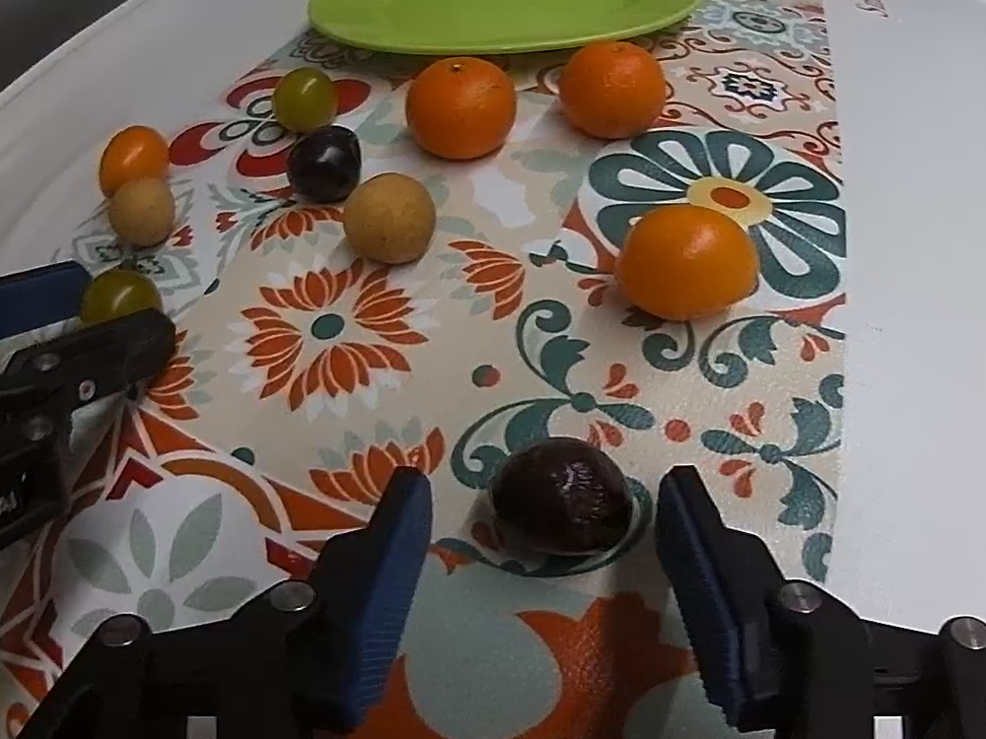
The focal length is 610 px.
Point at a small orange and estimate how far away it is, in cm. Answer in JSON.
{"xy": [461, 102], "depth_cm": 19.8}
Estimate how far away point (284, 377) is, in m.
0.156
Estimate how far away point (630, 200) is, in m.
0.203
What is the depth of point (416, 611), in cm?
11.7
